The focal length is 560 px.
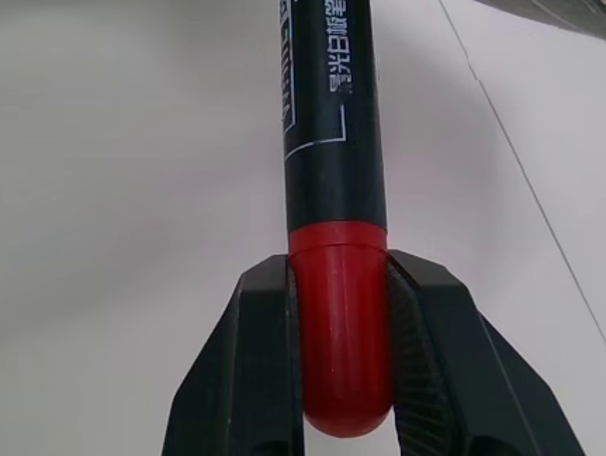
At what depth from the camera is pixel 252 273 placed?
8.6 centimetres

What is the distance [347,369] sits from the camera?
84 millimetres

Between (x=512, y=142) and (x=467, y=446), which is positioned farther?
(x=512, y=142)

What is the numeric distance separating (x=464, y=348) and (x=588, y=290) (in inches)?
10.07

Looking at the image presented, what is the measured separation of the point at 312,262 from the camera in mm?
90

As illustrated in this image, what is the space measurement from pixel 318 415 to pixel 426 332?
0.024 metres

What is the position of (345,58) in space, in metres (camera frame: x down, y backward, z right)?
(-0.030, -0.098, 0.007)

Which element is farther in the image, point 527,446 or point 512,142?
point 512,142

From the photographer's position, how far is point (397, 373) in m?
0.083

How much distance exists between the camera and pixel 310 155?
0.095 m

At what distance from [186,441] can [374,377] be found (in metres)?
0.034

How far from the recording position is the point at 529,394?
64mm

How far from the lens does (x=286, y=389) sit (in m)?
0.062

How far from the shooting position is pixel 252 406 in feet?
0.200

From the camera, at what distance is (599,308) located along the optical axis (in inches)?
11.34

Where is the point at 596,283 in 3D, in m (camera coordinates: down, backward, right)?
(0.029, -0.295, 0.154)

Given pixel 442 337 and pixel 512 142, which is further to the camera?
pixel 512 142

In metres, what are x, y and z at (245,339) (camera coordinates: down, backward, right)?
(0.014, -0.069, -0.007)

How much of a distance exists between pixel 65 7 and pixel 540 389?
18.0cm

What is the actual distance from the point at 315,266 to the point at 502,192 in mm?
215
